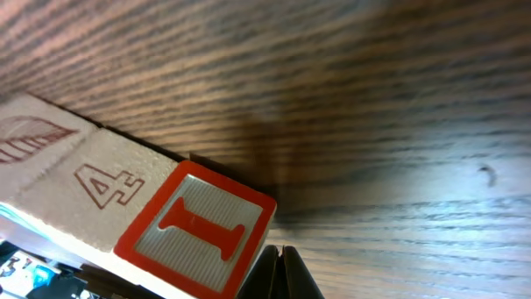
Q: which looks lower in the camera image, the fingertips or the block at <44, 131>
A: The fingertips.
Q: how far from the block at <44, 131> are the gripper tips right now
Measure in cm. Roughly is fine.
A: 8 centimeters.
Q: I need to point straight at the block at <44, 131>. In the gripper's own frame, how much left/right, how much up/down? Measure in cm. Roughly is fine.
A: 7 centimeters to the left, 4 centimeters up.
